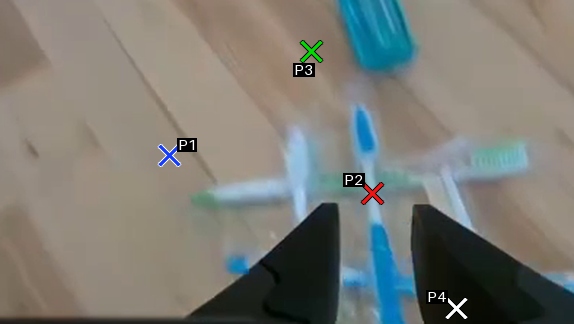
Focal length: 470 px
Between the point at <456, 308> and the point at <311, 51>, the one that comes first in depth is the point at <456, 308>.
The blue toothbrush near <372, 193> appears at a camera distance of 26 cm.
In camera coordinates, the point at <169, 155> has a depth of 28 cm.
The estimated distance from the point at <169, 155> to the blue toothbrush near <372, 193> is 12 cm.
